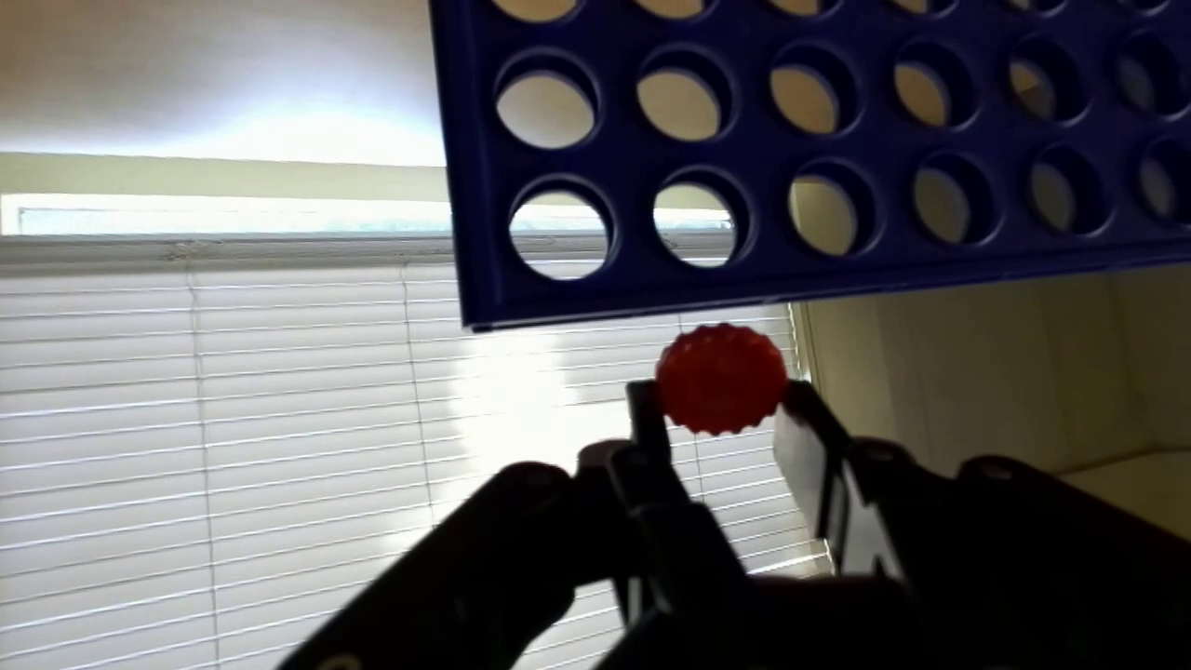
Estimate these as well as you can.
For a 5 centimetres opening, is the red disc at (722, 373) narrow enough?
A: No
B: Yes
B
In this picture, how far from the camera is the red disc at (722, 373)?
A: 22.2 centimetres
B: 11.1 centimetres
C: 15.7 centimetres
C
